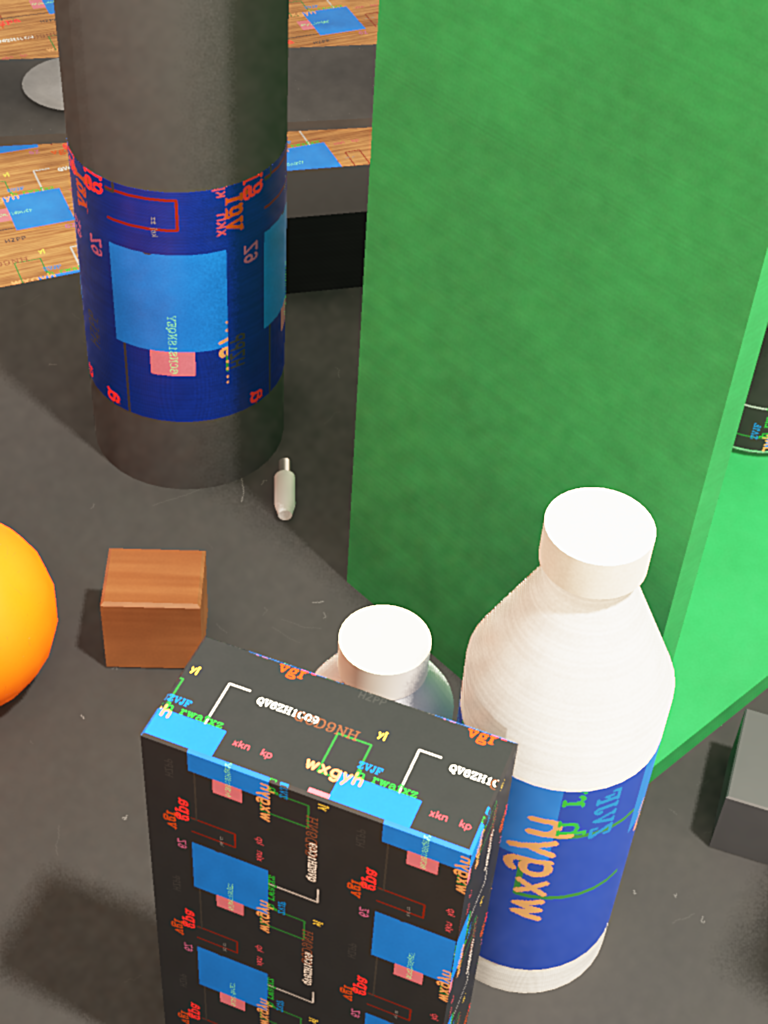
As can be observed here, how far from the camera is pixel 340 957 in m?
0.419

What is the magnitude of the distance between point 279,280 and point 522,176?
20.8 centimetres

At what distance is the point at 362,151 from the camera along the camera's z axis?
254.6 centimetres

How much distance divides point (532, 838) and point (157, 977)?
0.483 feet

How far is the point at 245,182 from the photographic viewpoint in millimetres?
602

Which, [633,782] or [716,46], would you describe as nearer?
[716,46]

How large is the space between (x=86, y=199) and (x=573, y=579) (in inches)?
11.68

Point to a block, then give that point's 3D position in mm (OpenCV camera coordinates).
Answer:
[153,607], at (-89, 37, 597)

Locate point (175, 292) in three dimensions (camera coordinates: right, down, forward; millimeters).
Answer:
(-84, -88, 624)

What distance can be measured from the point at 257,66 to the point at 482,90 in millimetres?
138

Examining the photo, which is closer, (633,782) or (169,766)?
(169,766)

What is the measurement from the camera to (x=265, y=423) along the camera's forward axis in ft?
2.292

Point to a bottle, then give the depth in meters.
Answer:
(573, 732), 0.434 meters

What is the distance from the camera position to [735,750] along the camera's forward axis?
0.575 m

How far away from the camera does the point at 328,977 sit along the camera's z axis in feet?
1.405

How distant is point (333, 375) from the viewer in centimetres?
76.4

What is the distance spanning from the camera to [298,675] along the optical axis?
0.401 metres

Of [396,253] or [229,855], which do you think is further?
[396,253]

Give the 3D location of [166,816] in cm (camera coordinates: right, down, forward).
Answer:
(-5.7, 8.0, 40.6)
